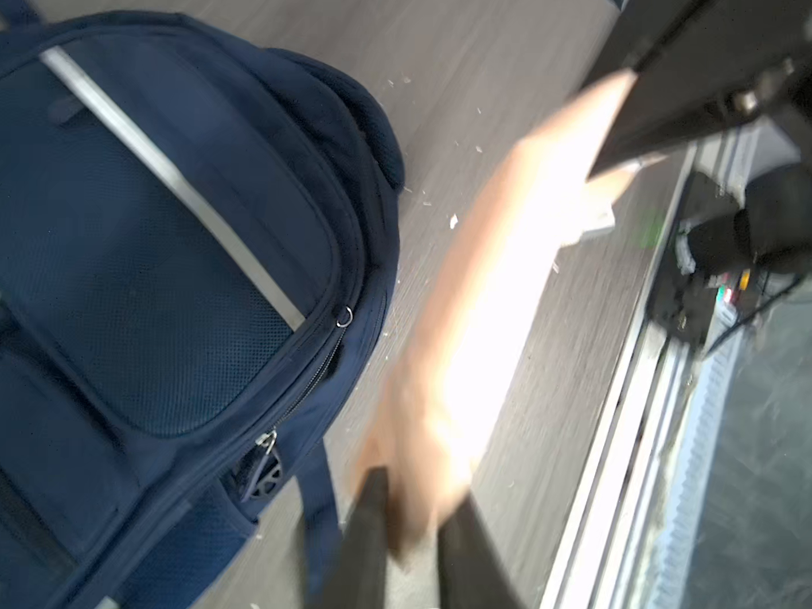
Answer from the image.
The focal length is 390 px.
Question: If the camera turned toward the bag located at (123, 184) and badly overshot, from which edge of the view would the bag located at (123, 184) leave, left or right?
1) right 2) left
Answer: 1

Question: Gust hitting the bag located at (123, 184) on its outward-facing side: would it move left or right in the photo?
1) left 2) right
Answer: 2

